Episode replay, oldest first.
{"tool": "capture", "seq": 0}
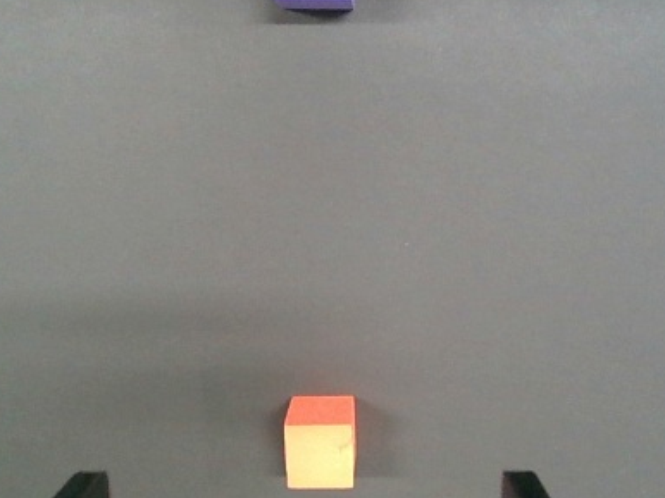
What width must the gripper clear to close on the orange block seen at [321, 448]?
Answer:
6.5cm.
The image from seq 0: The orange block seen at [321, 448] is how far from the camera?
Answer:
58.4cm.
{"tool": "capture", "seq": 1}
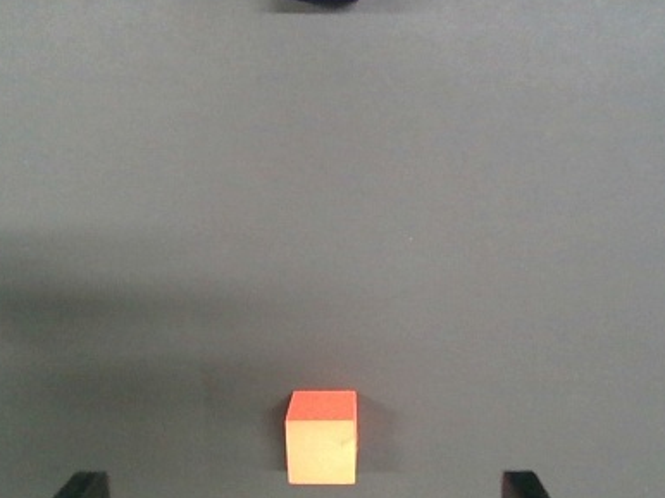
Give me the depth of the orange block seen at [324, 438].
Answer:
57.7cm.
